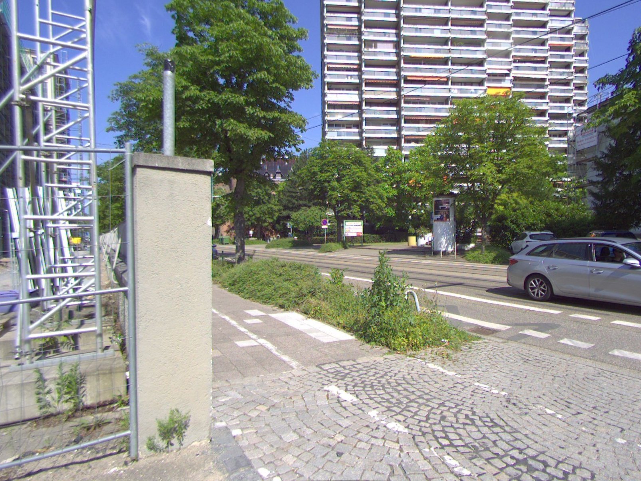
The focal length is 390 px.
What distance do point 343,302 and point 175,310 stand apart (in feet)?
11.0

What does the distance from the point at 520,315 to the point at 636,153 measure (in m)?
14.2

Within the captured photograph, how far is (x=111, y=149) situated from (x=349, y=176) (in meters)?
35.6

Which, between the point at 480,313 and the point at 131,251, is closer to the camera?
the point at 131,251

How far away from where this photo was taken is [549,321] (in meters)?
6.86

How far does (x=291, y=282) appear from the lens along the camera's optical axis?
9523mm

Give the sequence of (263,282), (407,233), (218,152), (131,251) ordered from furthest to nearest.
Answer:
1. (407,233)
2. (218,152)
3. (263,282)
4. (131,251)

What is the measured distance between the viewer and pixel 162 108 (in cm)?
293

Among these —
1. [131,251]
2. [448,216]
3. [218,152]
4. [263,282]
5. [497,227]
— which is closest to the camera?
[131,251]

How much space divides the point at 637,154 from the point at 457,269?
9537mm

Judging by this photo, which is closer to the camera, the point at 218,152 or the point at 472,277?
the point at 472,277

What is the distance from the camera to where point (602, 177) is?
21499mm

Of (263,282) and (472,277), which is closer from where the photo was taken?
(263,282)

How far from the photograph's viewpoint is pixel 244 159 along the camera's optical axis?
1389 centimetres

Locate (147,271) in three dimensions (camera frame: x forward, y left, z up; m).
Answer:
(2.65, 1.12, -0.19)

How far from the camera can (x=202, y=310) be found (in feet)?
26.4

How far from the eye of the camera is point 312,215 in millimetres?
56071

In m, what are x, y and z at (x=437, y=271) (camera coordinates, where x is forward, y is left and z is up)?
(14.75, -4.47, -1.15)

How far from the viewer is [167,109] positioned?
9.87 feet

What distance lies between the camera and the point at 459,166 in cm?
2521

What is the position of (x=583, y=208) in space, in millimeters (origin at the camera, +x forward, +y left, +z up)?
(26753, -18657, 2215)

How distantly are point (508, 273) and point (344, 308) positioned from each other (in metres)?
4.70

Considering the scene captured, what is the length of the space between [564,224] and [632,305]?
774 inches
